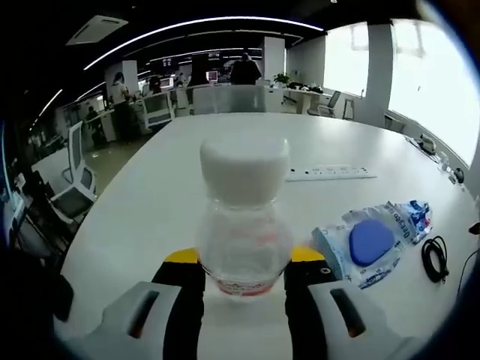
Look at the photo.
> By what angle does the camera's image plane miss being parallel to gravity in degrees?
37
